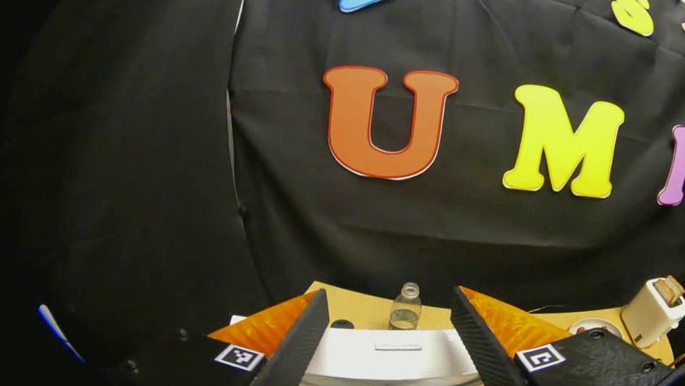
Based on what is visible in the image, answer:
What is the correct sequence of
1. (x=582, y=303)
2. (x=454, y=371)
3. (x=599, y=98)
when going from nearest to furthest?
(x=454, y=371), (x=599, y=98), (x=582, y=303)

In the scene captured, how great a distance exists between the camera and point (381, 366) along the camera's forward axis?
123mm

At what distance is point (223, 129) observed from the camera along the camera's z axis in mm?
646

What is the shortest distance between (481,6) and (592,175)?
22.19 inches

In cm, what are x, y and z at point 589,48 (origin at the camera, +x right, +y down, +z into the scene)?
(57.1, -40.0, 33.0)

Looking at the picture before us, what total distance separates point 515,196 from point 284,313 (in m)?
0.625

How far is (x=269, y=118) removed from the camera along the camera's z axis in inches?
25.81

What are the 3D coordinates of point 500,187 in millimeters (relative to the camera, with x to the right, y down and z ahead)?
(378, -11, 556)

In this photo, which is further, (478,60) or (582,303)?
(582,303)

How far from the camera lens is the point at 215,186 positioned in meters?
0.666

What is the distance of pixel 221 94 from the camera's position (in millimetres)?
608

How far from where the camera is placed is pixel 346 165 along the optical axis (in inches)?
25.57

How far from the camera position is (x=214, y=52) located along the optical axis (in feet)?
1.776

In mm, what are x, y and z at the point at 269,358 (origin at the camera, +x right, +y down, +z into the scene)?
(-31, 69, 78)

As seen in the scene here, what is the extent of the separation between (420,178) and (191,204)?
23.07 inches

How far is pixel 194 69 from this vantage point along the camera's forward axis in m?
0.514

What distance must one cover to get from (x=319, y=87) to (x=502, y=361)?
25.89 inches

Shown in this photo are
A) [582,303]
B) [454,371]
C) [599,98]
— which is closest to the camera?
[454,371]

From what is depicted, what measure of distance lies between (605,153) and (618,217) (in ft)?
0.715

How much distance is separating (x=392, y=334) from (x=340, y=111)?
567mm

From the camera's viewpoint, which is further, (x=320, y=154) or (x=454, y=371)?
(x=320, y=154)

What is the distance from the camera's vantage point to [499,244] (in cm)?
58.3

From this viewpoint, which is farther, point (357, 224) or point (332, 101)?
point (357, 224)
